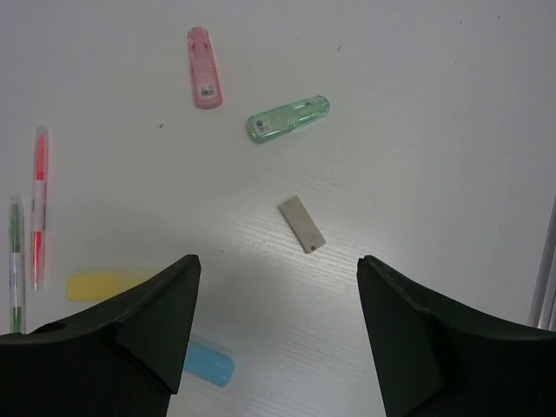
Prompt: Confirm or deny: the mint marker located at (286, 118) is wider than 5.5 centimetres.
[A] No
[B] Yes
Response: A

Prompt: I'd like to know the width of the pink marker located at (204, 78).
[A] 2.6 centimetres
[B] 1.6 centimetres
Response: A

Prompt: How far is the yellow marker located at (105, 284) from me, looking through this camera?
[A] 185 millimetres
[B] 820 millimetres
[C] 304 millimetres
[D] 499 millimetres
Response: C

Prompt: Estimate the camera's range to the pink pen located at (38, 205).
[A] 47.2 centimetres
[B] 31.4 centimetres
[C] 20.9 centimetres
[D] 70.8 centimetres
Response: B

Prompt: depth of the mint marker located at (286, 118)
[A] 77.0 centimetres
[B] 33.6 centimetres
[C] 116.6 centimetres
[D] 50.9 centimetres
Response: B

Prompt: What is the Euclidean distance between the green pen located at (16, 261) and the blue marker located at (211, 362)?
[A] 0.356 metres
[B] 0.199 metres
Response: B

